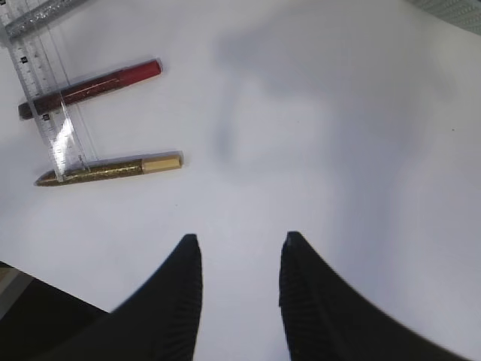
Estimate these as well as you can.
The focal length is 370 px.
How do I get my jaws over to the pen holder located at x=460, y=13? Need all three directions.

152 mm to the right, then 64 mm up, then 164 mm forward

How far the fingers are from the ruler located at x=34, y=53?

291 mm

